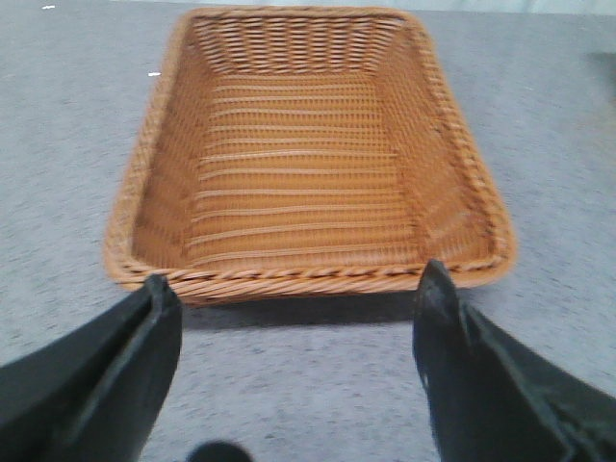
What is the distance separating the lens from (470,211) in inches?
12.49

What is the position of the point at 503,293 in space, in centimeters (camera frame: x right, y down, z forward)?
(13.9, 5.9, 33.8)

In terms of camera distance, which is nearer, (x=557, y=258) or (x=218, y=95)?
(x=557, y=258)

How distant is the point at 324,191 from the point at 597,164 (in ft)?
0.873

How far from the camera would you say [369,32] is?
1.621 ft

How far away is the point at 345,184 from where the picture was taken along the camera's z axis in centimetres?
38.8

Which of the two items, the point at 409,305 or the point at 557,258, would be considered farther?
the point at 557,258

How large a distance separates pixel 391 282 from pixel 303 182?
149 millimetres

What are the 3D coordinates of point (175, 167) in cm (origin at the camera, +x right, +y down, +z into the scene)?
(-10.1, -3.2, 36.0)

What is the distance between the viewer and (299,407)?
0.905 feet

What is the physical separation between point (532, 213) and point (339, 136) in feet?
0.583

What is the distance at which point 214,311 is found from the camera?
0.317m

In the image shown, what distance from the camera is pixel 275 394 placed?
11.05 inches

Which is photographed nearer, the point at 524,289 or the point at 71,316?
the point at 71,316

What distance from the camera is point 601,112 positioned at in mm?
506

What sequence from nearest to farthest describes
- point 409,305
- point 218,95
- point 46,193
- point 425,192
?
point 409,305, point 425,192, point 46,193, point 218,95

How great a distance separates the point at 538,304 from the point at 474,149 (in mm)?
118

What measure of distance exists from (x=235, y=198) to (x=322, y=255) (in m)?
0.088

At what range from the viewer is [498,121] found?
0.486 m

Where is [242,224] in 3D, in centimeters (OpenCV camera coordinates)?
(-5.0, 1.1, 35.5)

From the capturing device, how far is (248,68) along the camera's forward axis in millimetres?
507

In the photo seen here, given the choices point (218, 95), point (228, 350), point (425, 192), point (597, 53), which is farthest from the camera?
point (597, 53)

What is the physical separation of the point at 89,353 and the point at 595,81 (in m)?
0.625
